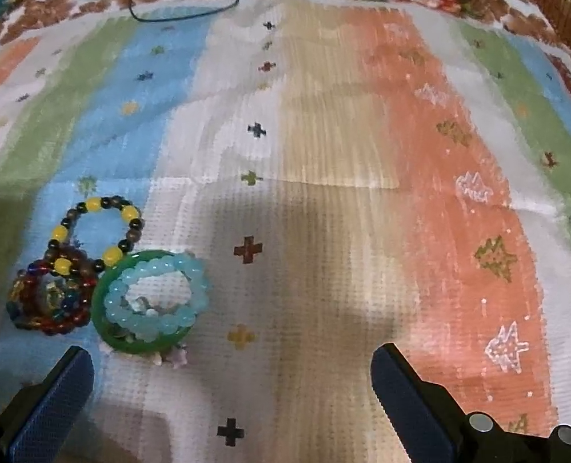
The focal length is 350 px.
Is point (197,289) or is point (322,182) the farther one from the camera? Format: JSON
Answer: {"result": "point (322,182)"}
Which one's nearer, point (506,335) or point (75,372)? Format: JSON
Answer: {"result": "point (75,372)"}
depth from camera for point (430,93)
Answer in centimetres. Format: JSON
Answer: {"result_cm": 34.6}
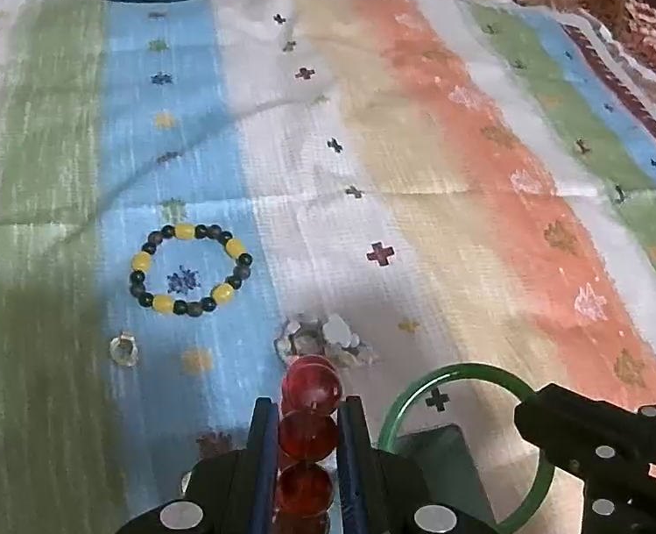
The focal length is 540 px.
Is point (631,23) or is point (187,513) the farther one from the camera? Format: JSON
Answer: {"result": "point (631,23)"}
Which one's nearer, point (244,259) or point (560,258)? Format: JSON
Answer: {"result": "point (244,259)"}
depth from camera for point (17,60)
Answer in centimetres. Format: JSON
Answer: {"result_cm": 44.4}
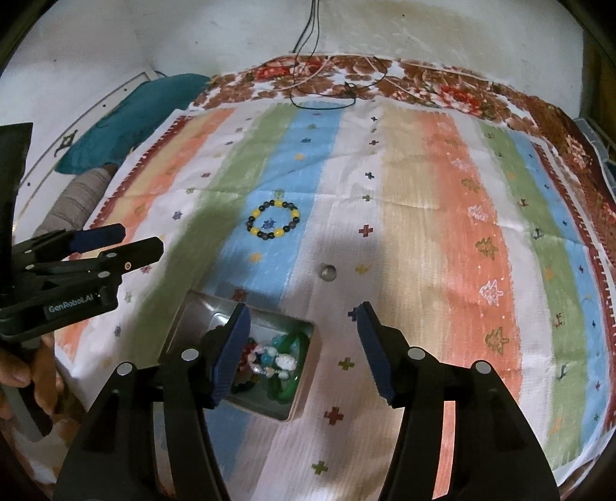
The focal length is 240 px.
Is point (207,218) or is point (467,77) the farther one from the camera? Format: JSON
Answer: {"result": "point (467,77)"}
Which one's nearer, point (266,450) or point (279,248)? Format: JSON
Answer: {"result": "point (266,450)"}
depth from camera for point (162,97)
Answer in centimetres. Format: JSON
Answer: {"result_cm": 63.7}
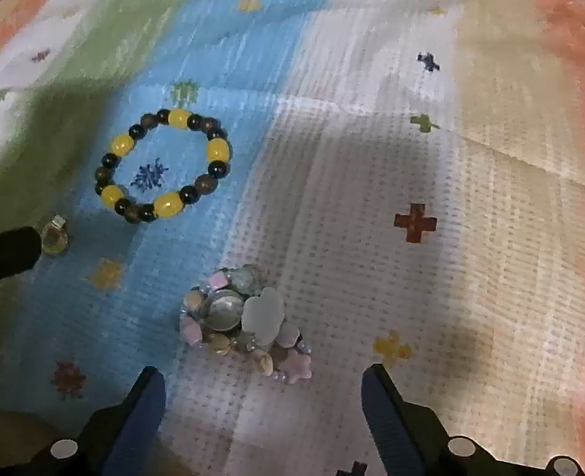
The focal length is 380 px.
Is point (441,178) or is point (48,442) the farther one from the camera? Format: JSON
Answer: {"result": "point (441,178)"}
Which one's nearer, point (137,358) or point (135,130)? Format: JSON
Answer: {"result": "point (137,358)"}
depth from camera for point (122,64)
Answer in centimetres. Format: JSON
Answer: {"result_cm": 24.0}
